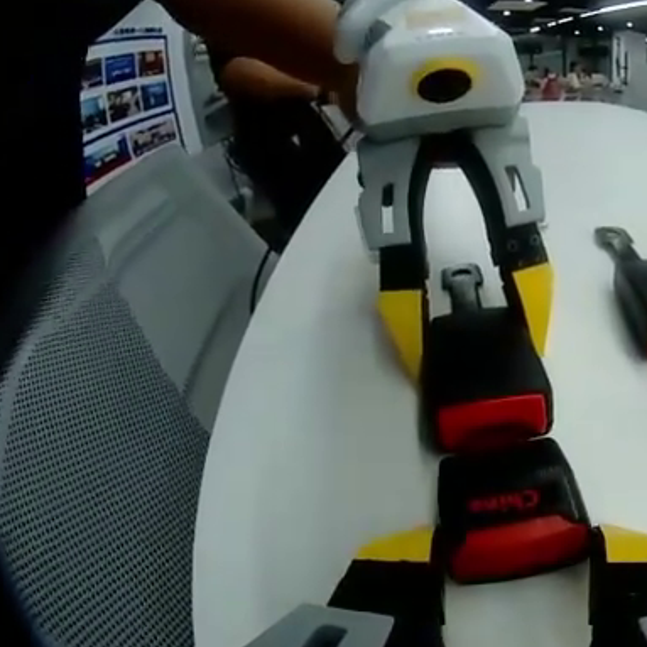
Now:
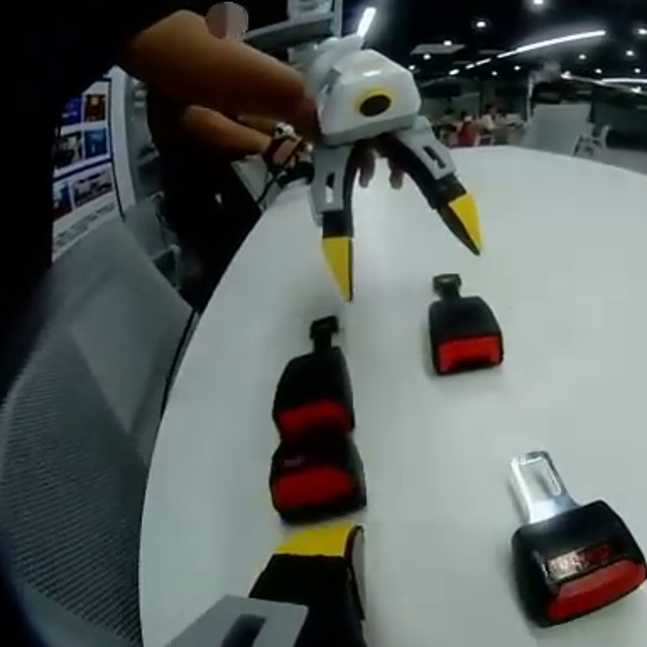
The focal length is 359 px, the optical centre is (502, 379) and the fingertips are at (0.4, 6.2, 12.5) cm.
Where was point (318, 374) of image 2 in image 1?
[480, 350]
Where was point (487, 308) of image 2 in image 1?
out of view
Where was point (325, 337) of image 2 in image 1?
[466, 291]
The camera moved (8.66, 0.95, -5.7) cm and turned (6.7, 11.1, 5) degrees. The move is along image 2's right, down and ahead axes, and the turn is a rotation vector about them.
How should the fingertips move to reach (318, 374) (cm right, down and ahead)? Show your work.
Match in image 1: (480, 350)
Lens distortion: too large to triangulate
Estimated depth ≈ 21.8 cm
Right of the camera ≈ -12.4 cm
Down from the camera ≈ -0.4 cm
From the fingertips = (right, down, depth) - fingertips = (-12.4, -0.4, 21.8) - (0.4, 6.2, 12.5) = (-12.8, -6.6, 9.3) cm
Is that point where the fingertips would close? no
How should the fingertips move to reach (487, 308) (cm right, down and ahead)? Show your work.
Match in image 1: out of view, so can't triangulate
Estimated depth ≈ 27.3 cm
Right of the camera = (x - centre x) · depth / focal length = (487 - 502) · 27.3 / 359 = -1.1 cm
Down from the camera = (y - centre y) · depth / focal length = (308 - 379) · 27.3 / 359 = -5.4 cm
From the fingertips = (right, down, depth) - fingertips = (-1.1, -5.4, 27.3) - (0.4, 6.2, 12.5) = (-1.5, -11.6, 14.8) cm
Is that point where the fingertips would close? no
